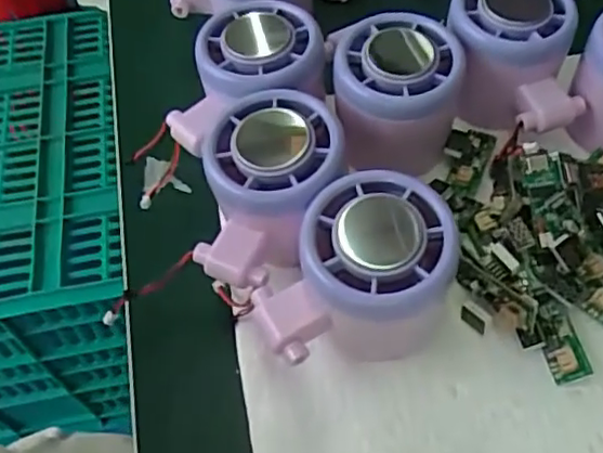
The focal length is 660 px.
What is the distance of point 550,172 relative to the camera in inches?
10.48

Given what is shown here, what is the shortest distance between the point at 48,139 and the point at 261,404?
61.8cm

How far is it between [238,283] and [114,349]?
57.5cm

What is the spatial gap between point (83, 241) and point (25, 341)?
0.143 metres

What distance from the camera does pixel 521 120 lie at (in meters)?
0.284

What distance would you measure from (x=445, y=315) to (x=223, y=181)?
104 millimetres

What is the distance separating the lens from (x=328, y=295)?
227mm

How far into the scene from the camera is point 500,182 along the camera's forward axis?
28.8 cm

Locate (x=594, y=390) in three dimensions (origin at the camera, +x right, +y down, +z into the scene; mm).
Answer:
(111, 62, 251)

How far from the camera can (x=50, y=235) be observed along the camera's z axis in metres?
0.713

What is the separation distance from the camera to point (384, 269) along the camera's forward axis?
8.71 inches

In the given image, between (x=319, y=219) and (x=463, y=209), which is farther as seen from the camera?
(x=463, y=209)

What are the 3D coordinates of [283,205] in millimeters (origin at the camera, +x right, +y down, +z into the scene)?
(-7, -8, 243)

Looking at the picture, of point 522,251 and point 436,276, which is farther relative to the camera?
point 522,251

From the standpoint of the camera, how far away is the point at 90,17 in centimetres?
85.9

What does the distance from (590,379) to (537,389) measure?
0.067 feet

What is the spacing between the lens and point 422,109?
0.854 feet

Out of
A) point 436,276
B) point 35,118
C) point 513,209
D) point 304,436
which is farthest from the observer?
point 35,118

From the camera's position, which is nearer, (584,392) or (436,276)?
(436,276)

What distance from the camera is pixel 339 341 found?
26.3 centimetres

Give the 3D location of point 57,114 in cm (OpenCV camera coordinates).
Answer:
(-29.5, -13.6, 80.2)

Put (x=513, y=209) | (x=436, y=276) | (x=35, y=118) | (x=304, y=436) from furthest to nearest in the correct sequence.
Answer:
1. (x=35, y=118)
2. (x=513, y=209)
3. (x=304, y=436)
4. (x=436, y=276)

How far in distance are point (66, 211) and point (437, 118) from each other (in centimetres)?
55.6
